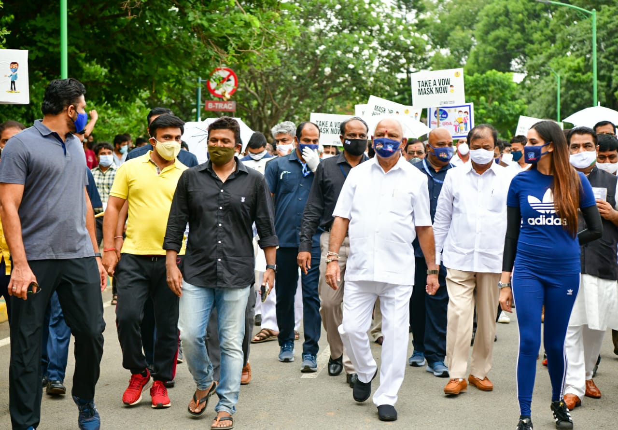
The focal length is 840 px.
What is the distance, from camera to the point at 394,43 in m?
34.7

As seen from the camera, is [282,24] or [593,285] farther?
[282,24]

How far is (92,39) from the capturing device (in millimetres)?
15680

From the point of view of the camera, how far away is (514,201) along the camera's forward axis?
18.7ft

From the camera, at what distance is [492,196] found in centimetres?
707

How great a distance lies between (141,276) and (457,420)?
8.37 ft

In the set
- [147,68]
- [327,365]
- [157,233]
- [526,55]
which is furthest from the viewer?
[526,55]

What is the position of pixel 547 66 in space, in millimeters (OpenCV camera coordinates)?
(16670, -10404, 58656)

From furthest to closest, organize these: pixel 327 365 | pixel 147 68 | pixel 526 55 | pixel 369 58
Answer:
pixel 526 55, pixel 369 58, pixel 147 68, pixel 327 365

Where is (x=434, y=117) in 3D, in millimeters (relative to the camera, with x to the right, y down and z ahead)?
(1996, -1548, 13305)

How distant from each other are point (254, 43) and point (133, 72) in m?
2.48

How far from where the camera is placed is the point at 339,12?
3347 cm

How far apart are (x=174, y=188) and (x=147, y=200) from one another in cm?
24

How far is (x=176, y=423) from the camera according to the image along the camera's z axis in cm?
586

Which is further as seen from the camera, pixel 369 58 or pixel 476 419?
pixel 369 58

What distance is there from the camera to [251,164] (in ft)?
34.0

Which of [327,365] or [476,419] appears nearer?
[476,419]

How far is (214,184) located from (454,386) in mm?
2551

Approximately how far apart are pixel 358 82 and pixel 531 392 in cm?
2921

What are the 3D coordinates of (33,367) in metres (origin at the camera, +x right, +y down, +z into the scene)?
(-1.67, 0.92, 5.08)

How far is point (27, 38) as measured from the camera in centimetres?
1494

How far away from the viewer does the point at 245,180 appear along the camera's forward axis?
19.6 ft

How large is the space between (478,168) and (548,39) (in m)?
65.4
